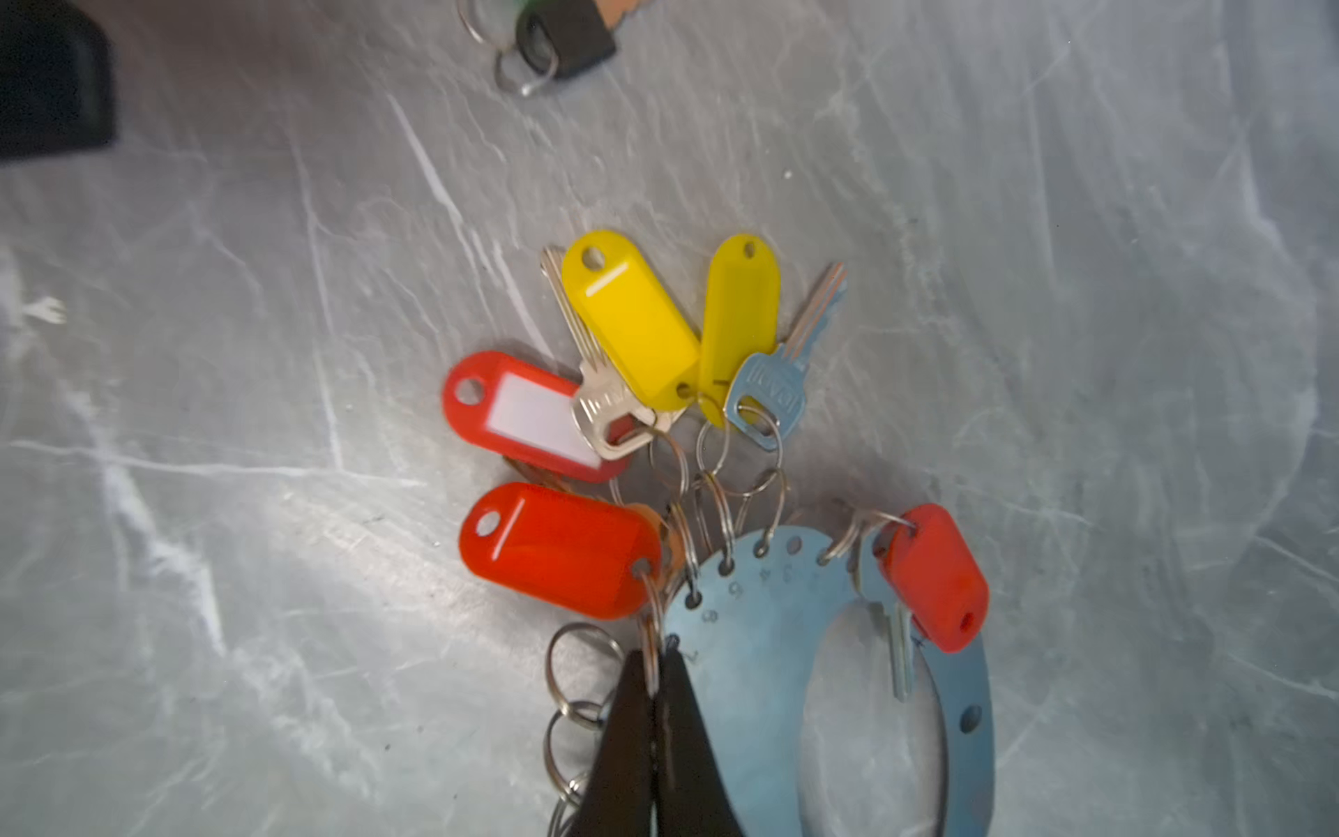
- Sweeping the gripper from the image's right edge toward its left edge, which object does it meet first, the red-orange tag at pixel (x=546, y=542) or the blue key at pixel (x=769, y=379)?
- The blue key.
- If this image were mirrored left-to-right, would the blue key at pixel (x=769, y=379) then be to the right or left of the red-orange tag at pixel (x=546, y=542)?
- Left.
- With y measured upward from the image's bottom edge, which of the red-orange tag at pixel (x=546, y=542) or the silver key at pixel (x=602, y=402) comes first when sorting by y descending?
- The silver key.
